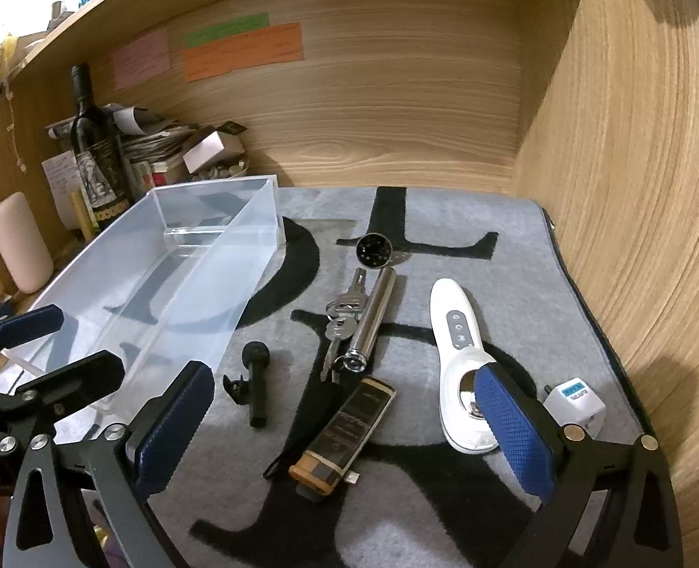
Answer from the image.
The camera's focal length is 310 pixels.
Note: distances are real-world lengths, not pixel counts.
The distance from pixel <437, 477> to pixel <355, 178> is 43.1 centimeters.
Pixel <309, 344> has a depth from the camera of 22.2 centimeters.
From pixel <475, 463> to pixel <541, 122> it is 37.4 centimeters.
In this image, the depth of pixel <475, 463> is roughly 14.0 centimeters.
Of pixel <124, 345> and pixel <437, 477>, the one farther from the camera is pixel <124, 345>.
Checking pixel <355, 178> against pixel <541, 122>, the farther from the camera turns out to be pixel <355, 178>.
